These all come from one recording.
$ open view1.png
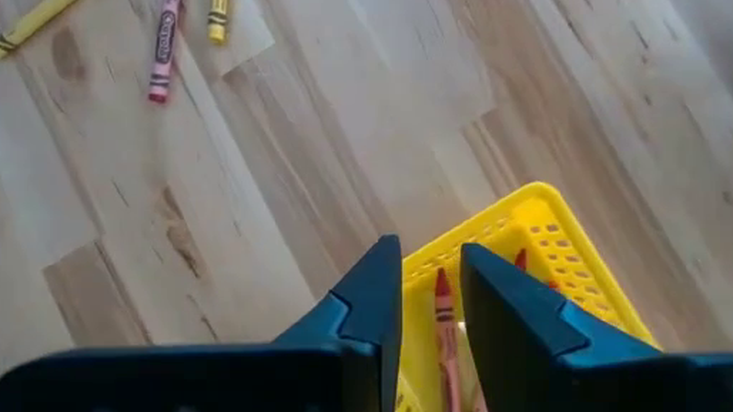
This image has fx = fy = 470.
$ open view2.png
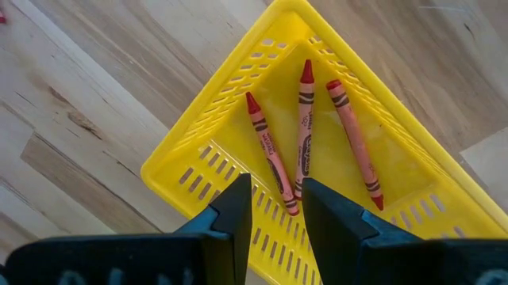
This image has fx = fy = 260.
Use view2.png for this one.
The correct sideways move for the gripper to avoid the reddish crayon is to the left.
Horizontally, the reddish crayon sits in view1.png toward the left.
